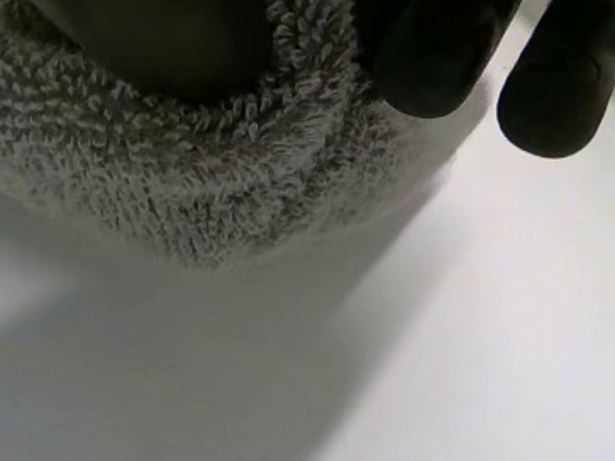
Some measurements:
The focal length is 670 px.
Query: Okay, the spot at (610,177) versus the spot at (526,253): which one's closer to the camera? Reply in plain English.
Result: The spot at (526,253) is closer.
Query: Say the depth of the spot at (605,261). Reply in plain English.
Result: About 33.4 centimeters from the camera.
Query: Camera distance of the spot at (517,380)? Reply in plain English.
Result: Roughly 25.0 centimeters.
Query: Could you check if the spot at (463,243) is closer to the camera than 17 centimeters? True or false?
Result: false
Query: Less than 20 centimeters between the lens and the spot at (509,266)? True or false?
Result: false
